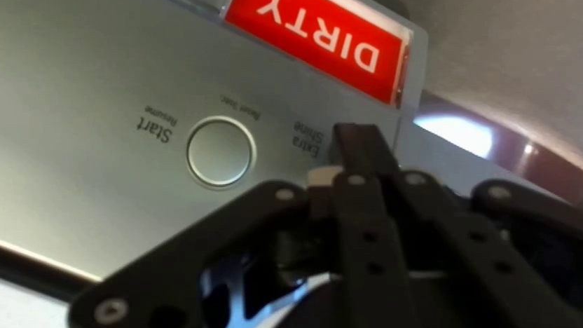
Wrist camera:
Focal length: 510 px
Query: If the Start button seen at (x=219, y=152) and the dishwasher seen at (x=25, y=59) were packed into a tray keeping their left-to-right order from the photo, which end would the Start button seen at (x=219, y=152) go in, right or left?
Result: right
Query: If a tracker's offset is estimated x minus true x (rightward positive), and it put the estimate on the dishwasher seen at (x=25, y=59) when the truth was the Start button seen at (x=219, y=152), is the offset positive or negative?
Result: negative
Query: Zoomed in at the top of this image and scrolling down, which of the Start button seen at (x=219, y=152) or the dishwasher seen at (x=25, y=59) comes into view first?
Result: the dishwasher
